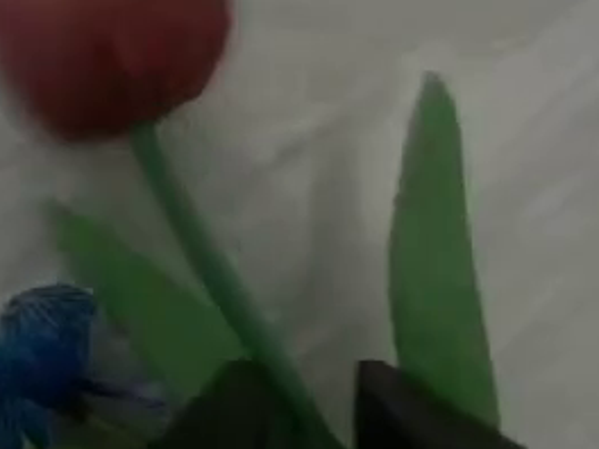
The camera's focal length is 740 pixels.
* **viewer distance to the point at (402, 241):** 13.2cm
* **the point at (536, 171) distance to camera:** 14.0cm
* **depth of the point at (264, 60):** 12.7cm
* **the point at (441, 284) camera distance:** 13.5cm
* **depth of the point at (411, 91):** 13.4cm
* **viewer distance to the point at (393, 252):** 13.2cm
